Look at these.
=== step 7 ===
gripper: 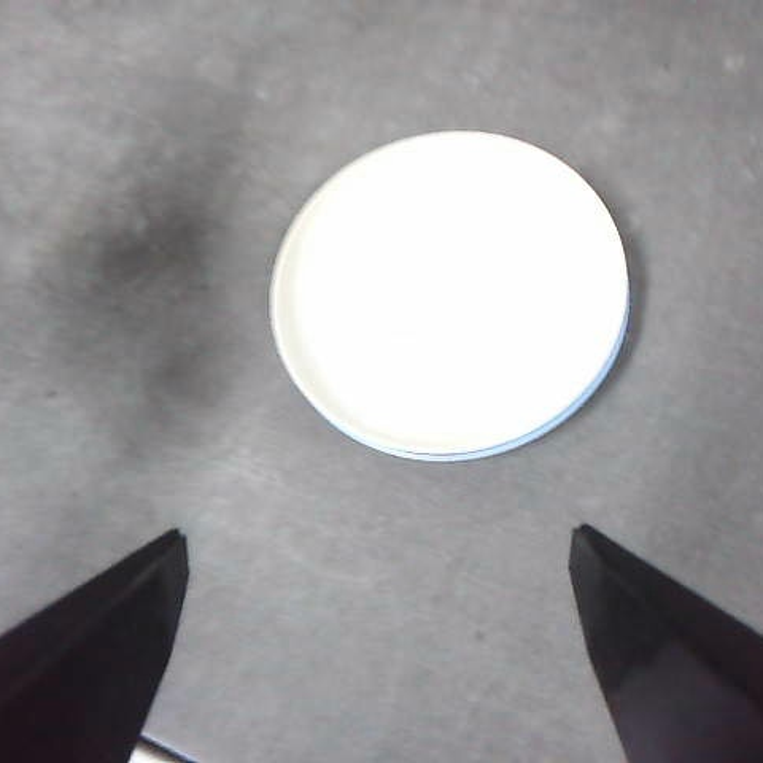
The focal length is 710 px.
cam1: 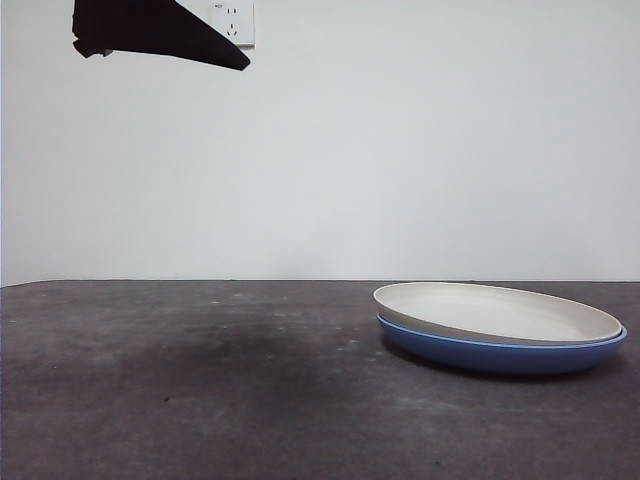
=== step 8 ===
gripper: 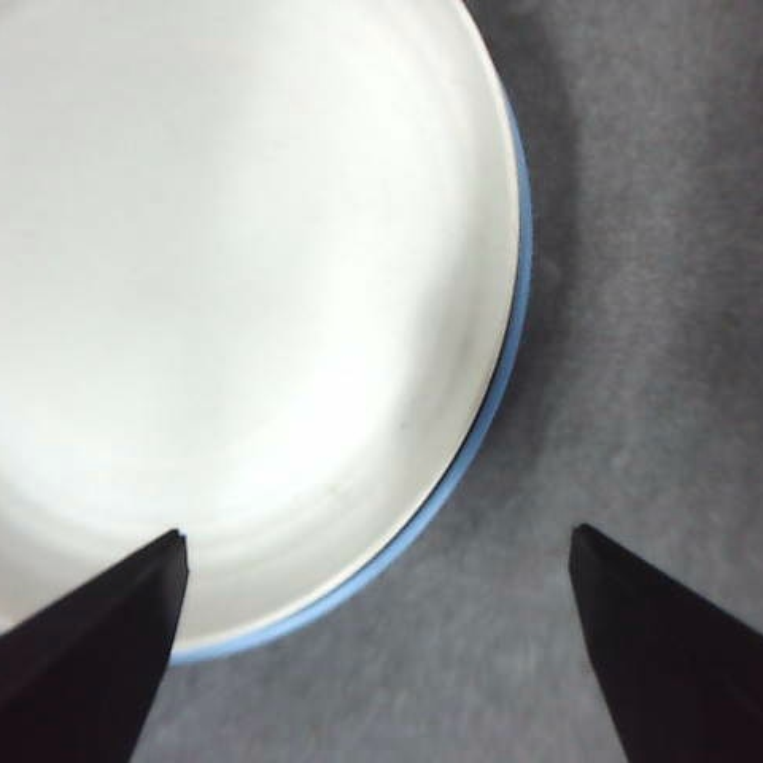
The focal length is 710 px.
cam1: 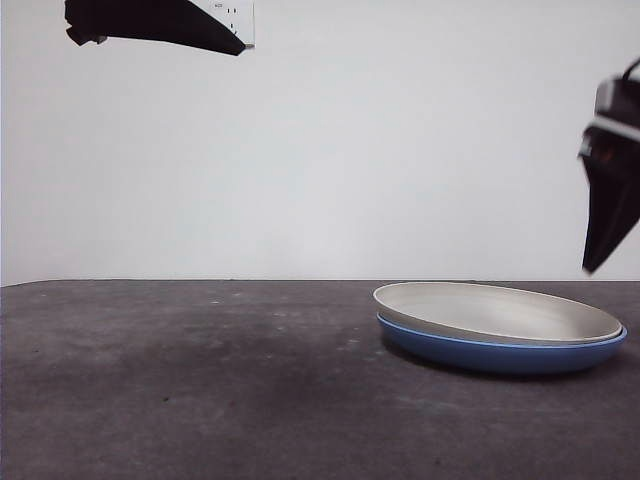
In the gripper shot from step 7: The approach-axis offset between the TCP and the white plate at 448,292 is 32.1 centimetres.
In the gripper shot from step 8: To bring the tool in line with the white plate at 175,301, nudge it left.
